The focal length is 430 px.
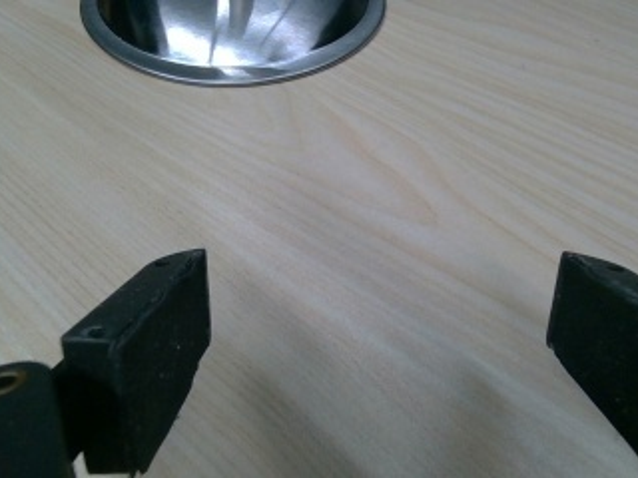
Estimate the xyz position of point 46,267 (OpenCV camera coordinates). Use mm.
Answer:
(-81, 9, 132)

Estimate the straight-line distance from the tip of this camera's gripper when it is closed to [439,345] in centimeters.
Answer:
3.2

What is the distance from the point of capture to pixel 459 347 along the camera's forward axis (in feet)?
0.394

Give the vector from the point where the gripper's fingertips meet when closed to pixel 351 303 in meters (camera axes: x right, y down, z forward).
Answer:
(-0.004, 0.013, 0.015)

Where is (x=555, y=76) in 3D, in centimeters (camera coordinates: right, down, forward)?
(10.7, -7.4, 19.1)

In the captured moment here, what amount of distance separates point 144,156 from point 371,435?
0.396 ft

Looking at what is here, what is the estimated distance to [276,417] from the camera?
109 mm

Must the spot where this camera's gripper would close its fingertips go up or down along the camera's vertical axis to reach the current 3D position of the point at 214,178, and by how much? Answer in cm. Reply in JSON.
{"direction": "up", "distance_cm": 2.8}

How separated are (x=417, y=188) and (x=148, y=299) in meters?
0.107

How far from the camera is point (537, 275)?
0.437 ft

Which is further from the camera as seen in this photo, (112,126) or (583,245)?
(112,126)

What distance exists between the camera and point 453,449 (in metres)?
0.105

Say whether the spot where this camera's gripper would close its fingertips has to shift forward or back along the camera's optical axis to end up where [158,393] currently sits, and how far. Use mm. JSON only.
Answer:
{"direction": "back", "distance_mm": 39}

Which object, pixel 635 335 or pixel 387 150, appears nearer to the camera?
pixel 635 335

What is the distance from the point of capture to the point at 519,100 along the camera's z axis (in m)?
0.181

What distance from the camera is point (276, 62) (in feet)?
0.609

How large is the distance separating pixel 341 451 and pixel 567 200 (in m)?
0.115

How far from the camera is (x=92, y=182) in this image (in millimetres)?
151

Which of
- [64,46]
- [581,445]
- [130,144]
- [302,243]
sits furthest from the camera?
[64,46]

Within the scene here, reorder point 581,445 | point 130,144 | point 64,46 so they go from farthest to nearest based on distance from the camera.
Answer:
1. point 64,46
2. point 130,144
3. point 581,445

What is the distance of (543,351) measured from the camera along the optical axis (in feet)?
0.391

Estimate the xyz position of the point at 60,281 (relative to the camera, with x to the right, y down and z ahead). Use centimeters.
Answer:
(-7.6, 1.3, 13.0)

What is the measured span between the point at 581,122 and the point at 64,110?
0.207 metres

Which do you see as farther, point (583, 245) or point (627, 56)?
point (627, 56)

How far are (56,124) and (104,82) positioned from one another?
27 millimetres

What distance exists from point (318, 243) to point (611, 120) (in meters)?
0.138

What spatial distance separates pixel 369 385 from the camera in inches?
4.49
